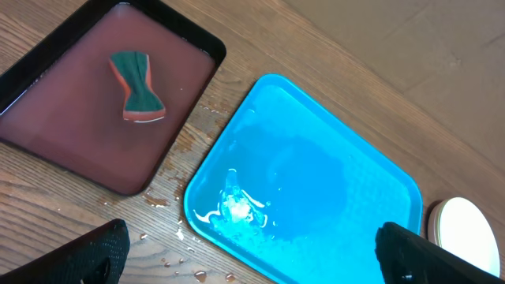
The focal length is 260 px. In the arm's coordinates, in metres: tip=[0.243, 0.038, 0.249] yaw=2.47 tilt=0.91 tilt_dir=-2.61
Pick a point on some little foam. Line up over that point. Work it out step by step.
Little foam: at (236, 207)
Going straight down, the gripper lands at: (162, 238)
Offset right in the image ≈ 0.094 m
Offset up in the image ≈ 0.043 m
Image right, in the arm's axes = (cos(yaw), sin(yaw)) = (cos(2.47), sin(2.47)) = (-0.783, 0.622)
Image up, in the arm's axes = (-sin(yaw), cos(yaw)) = (-0.622, -0.783)
Move = offset right · image right + offset up · image up = 0.094 · (-0.783, 0.622) + 0.043 · (-0.622, -0.783) = (-0.100, 0.025) m
Goal = tip + move = (0.243, 0.038) + (-0.100, 0.025) = (0.143, 0.063) m
Distance to move = √((-0.100)² + 0.025²) = 0.103 m
Lined up before the move (within 0.02 m)? 0.103 ≥ 0.02, so no
